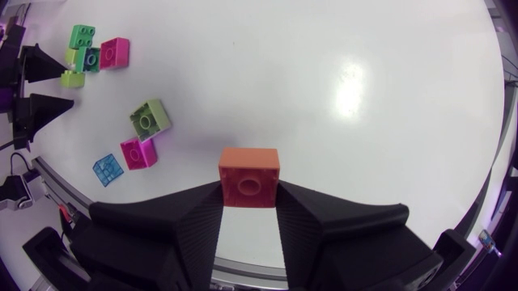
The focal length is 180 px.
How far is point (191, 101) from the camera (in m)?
0.165
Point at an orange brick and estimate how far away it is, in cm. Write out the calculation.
Location: (249, 178)
Edge pixels: (220, 176), (279, 178)
Apparent size = √((279 − 220)² + (178 − 176)²) = 59 px
Physical size ≈ 3.1 cm
Distance = focal length × physical size / apparent size = 180 × 3.1 / 59 = 9.5 cm
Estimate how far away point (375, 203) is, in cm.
17.7
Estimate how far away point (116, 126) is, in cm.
18.2
